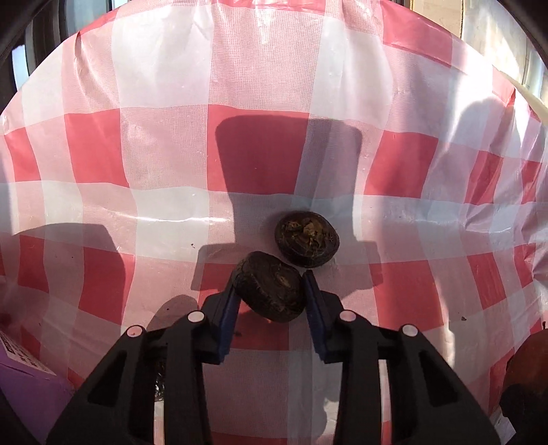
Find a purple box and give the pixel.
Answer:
(24,394)

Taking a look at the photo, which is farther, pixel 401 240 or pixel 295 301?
pixel 401 240

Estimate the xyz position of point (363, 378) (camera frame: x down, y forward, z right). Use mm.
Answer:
(44, 45, 26)

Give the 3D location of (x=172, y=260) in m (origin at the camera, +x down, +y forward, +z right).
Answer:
(0.025, 0.136, -0.071)

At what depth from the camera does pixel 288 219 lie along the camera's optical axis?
0.133 meters

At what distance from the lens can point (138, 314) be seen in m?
0.112

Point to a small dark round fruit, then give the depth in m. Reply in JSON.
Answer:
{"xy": [269, 287], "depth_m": 0.098}

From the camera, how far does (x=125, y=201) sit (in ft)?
0.397

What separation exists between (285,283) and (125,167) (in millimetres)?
119

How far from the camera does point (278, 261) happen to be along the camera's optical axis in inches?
4.43

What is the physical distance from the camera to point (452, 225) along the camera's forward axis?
146mm

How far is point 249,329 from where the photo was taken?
11.1 cm

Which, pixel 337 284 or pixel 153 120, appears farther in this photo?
pixel 337 284

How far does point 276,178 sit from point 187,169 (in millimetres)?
54

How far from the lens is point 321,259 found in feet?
0.407

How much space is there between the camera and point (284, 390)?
3.48 inches

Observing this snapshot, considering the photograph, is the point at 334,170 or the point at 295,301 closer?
the point at 295,301

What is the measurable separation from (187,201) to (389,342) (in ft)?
0.444

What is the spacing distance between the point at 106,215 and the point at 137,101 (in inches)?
3.59

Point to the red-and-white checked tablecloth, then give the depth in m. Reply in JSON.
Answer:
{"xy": [260, 161], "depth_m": 0.117}
